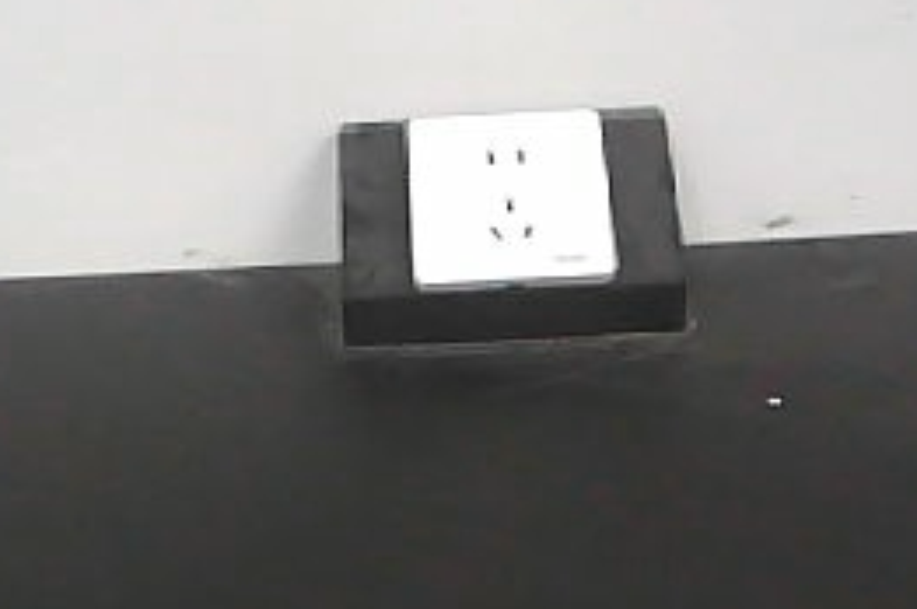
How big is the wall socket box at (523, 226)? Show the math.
Physical span ≈ 14.4 cm
Endpoints: (346, 236), (678, 219)
Span in the image = sqrt((678 - 346)^2 + (236 - 219)^2) = 332 px
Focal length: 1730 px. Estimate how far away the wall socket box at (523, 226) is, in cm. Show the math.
Depth = focal length * physical span / span in the image = 1730 * 14.4 / 332 = 75.0 cm
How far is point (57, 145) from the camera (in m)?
0.79
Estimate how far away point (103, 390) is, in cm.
72.6
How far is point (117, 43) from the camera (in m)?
0.76
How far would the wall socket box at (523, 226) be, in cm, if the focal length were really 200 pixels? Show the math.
Depth = focal length * physical span / span in the image = 200 * 14.4 / 332 = 8.7 cm
